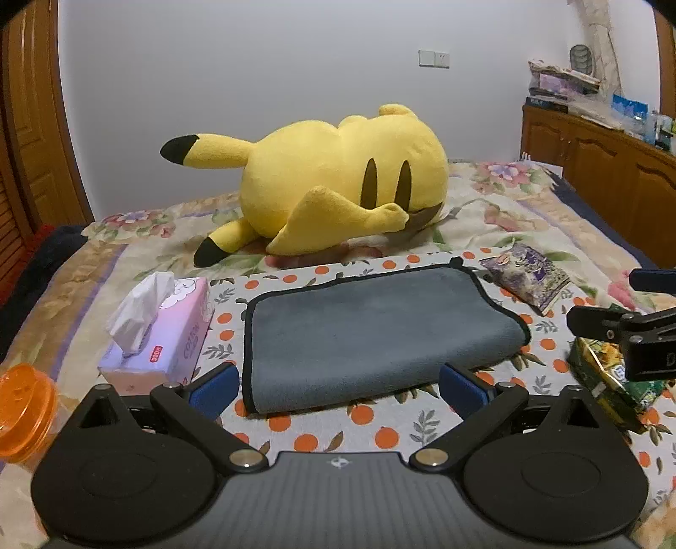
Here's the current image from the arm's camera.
> Which is further off, the pink tissue box @ x=169, y=338 or pixel x=529, y=445?
The pink tissue box @ x=169, y=338.
> Is pixel x=506, y=56 or pixel x=539, y=241 the nearer one?
Pixel x=539, y=241.
> In terms of distance to the camera, which is greater: pixel x=357, y=269 or pixel x=165, y=246?
Pixel x=165, y=246.
> Estimate the real-world distance between the pink tissue box @ x=169, y=338 and pixel x=357, y=269. No need to be exact.
Approximately 28 centimeters.
> Measure pixel x=211, y=284 to pixel x=539, y=241, straight line. No need to be exact.
Approximately 60 centimeters.
